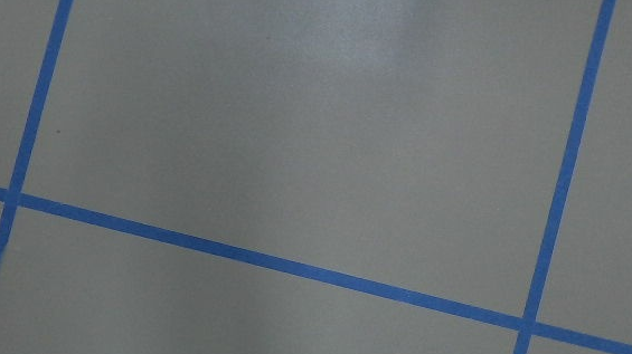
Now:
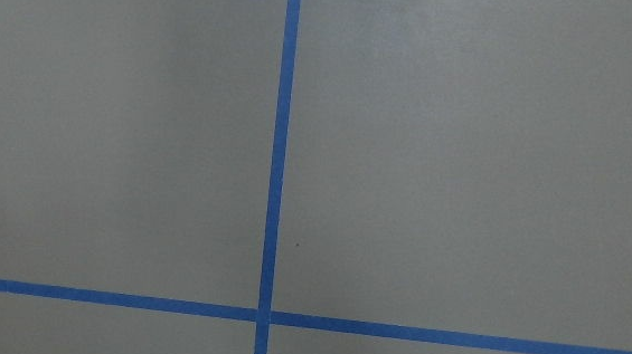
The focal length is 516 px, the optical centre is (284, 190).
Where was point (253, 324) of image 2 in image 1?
[1, 204]
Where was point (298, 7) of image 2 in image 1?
out of view
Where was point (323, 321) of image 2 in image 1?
[72, 210]
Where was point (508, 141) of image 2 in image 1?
[276, 62]
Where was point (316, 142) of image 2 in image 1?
[93, 32]
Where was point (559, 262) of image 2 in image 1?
[304, 185]
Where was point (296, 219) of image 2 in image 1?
[62, 105]
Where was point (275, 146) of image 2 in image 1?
[53, 30]
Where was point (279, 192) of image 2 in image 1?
[49, 76]
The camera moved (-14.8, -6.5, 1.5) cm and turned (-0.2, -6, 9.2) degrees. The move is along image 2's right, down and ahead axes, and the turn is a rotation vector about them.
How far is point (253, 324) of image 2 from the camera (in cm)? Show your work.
In image 1: (1, 204)
Lens distortion: small
Corrected for the turn = (1, 204) rotated by (0.2, 6, -9.2) degrees = (73, 240)
Disparity in x = 73 - 253 = -180 px
Pixels from centre = 73 - 284 = -211 px
Depth = (focal length * move right - pixels from centre * move ahead) / disparity = (516 * (-14.8) - (-211) * 1.5) / (-180) = (-7636.8 - (-316.5)) / (-180) = -7320.3 / (-180) = 40.7 cm
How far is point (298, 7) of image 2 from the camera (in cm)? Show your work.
In image 1: out of view, so can't triangulate
Depth ≈ 40.1 cm
